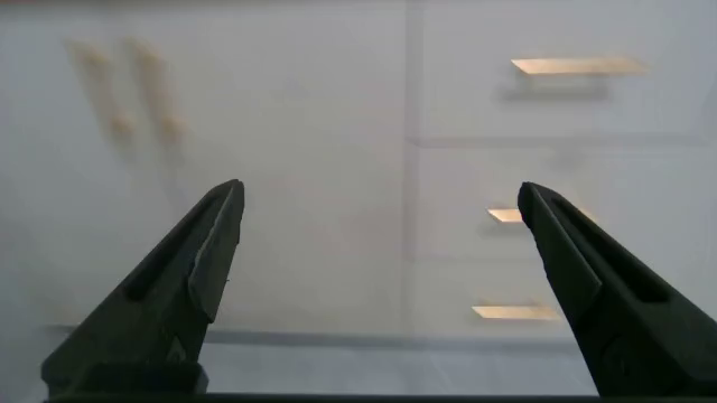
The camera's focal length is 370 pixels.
Input: From the camera, how far is the point at 697,240? (in m)
Output: The distance between the lens and the point at 697,240 is 0.664m.
Input: Which is the far one, the point at 49,284 or the point at 187,146?
Output: For the point at 49,284 versus the point at 187,146, the deeper object is the point at 49,284.
Input: depth of the point at 254,372
(in m)
Output: Relative to the camera, the point at 254,372 sits at a depth of 0.772m.
Input: Estimate the real-world distance between the point at 361,303 and the point at 187,146. (in m)
Output: Measured point to point, the point at 361,303 and the point at 187,146 are 0.469m apart.
